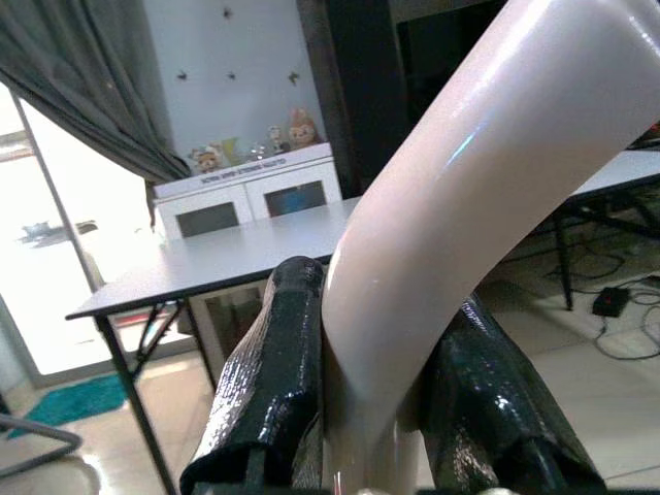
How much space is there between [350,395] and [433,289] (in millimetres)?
23

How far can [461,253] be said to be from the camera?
0.193 ft

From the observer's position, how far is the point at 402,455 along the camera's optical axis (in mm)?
76

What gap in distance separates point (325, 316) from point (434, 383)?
0.020 metres

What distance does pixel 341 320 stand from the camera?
0.065 m

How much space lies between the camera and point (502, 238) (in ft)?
0.196

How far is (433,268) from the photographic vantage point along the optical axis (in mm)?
59

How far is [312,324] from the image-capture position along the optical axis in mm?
66

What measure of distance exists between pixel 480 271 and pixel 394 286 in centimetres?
1.3

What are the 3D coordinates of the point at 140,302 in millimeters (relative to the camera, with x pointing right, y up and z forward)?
(-417, -137, 931)

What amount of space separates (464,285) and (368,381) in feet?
0.070

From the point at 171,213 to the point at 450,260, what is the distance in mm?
1419

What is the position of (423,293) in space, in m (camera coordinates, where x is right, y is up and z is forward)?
(0.014, -0.007, 0.060)

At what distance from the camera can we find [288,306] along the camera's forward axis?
6.9cm

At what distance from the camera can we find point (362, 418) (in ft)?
0.227

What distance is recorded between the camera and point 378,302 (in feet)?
0.202

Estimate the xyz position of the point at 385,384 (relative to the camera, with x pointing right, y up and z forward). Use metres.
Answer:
(0.009, -0.023, 0.066)

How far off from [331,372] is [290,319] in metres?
0.012
